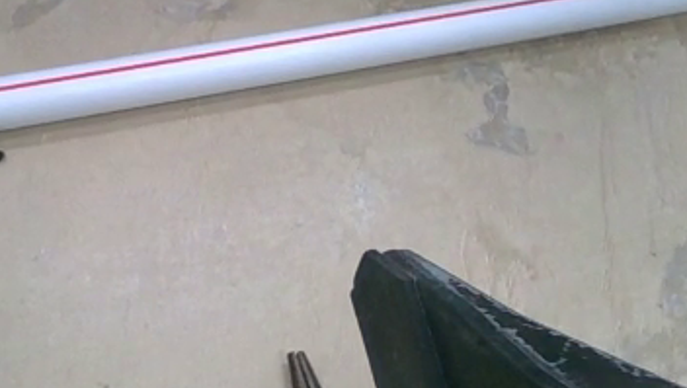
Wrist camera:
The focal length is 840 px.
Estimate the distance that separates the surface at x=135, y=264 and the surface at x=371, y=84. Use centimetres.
Straight line: 15.4 cm.
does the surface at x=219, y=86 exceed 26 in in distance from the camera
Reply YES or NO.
NO
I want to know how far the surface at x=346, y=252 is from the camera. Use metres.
Its depth is about 0.392 m.
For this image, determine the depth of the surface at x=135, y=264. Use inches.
It's 14.3 in away.
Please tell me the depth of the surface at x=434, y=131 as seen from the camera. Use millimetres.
It's about 433 mm away.
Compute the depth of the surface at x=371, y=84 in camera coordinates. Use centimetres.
About 43.6 cm from the camera.
